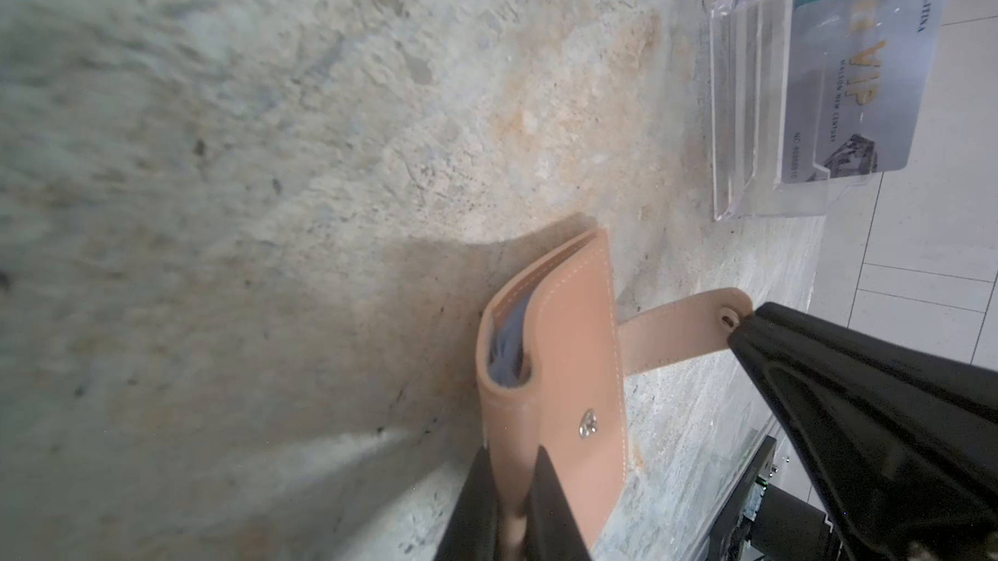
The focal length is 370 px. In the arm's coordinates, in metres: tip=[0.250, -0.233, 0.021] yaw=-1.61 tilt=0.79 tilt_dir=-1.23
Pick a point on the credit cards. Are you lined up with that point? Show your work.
Credit cards: pixel (846, 71)
Spot straight below the gripper: (466, 433)
Error right in the picture: about 0.197 m
Error up in the picture: about 0.113 m
Picture right, in the arm's axes = (cos(yaw), sin(yaw)) = (cos(-1.61), sin(-1.61)) = (-0.039, -0.999)
Picture up, in the arm's axes = (-sin(yaw), cos(yaw)) = (0.999, -0.039)
Move = error right * picture right + error up * picture up = 0.197 * (-0.039, -0.999) + 0.113 * (0.999, -0.039) = (0.105, -0.201) m
Target = tip + move = (0.250, -0.233) + (0.105, -0.201) = (0.355, -0.434) m
Length of the move = sqrt(0.105^2 + (-0.201)^2) = 0.227 m
Lined up (within 0.02 m)? 0.227 >= 0.02, so no
